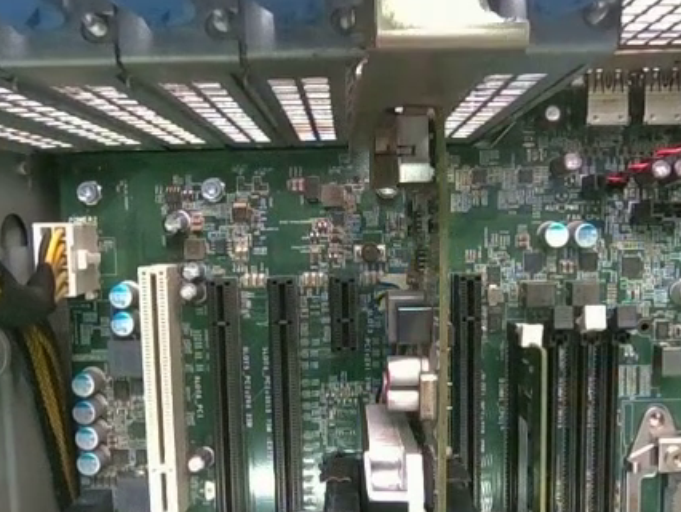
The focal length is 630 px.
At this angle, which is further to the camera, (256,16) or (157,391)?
(157,391)

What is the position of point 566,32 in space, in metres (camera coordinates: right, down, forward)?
(0.037, -0.037, 0.104)

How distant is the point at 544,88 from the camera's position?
13.1cm

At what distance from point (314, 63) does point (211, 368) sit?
13.4cm

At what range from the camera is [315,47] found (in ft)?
0.35

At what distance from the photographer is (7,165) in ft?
0.64

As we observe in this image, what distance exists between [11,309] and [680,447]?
0.21 meters

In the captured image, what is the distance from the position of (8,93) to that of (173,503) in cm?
14.0

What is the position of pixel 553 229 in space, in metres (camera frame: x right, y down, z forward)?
(0.070, -0.009, 0.205)

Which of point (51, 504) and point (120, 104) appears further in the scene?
point (51, 504)

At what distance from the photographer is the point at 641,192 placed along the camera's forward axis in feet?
0.69

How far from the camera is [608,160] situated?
0.21 meters

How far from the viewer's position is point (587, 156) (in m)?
0.21

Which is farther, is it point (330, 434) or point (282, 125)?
point (330, 434)

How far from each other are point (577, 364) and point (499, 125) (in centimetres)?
8.8

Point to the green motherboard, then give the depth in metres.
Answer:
[278,213], 0.215 metres

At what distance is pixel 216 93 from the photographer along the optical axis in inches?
5.10

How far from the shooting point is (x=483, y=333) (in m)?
0.21

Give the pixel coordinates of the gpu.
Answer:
[394, 477]
